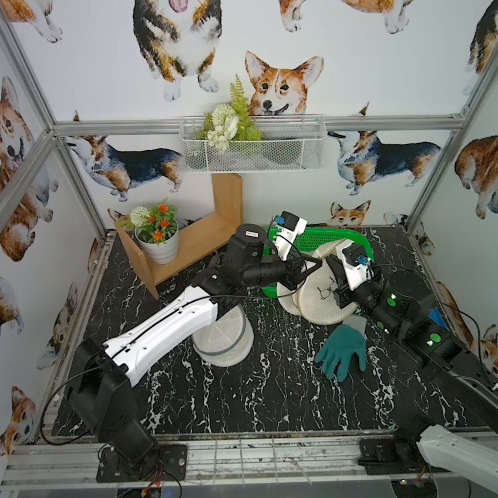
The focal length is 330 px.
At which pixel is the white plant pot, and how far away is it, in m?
(165, 252), 0.991 m
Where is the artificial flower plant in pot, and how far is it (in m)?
(156, 228), 0.942 m
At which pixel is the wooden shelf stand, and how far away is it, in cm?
(228, 201), 106.0 cm
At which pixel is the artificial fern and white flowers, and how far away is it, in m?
(226, 123), 0.804 m
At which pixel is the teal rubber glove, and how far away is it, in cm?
(347, 339), 95.2 cm
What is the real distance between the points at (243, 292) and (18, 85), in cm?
78.8
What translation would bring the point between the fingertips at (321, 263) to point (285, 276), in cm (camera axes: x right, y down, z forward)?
-8.4, 2.5, -5.6
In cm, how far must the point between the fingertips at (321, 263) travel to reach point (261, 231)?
18.6
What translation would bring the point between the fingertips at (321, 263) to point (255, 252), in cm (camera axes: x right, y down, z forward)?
-14.7, -2.2, -12.7
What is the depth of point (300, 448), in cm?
77.8
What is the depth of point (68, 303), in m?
1.04
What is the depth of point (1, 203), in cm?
72.0
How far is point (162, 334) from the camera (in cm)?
48.5
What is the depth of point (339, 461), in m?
0.76
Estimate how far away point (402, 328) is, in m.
0.53
